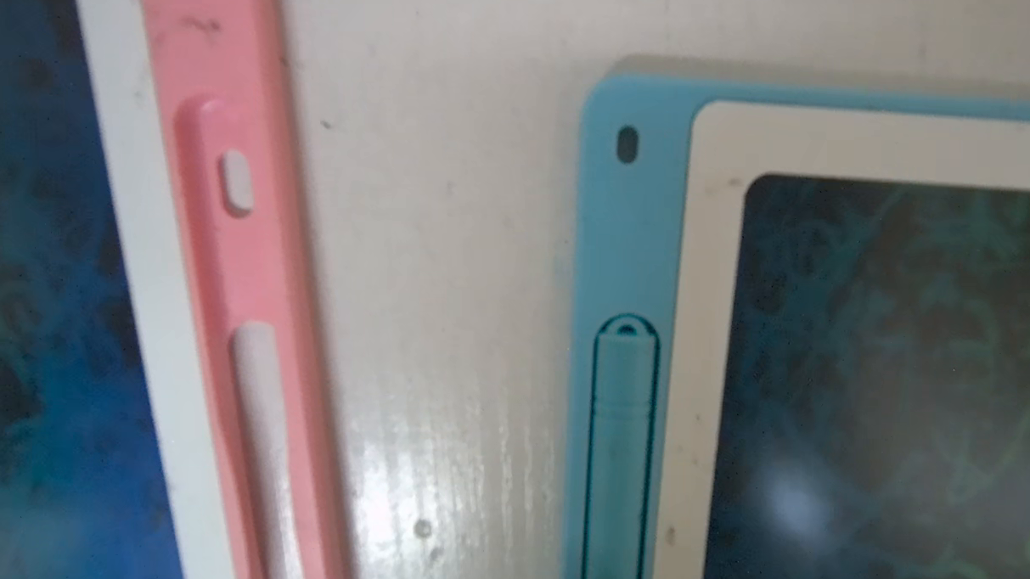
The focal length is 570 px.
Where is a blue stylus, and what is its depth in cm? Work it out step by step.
Location: (621, 431)
Edges: (588, 457), (650, 461)
Apparent size = √((650 - 588)² + (461 - 457)²) = 62 px
Physical size ≈ 1.0 cm
Distance = focal length × physical size / apparent size = 570 × 1.0 / 62 = 9.2 cm
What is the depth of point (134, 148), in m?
0.083
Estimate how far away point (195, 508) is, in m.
0.094
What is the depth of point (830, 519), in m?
0.095
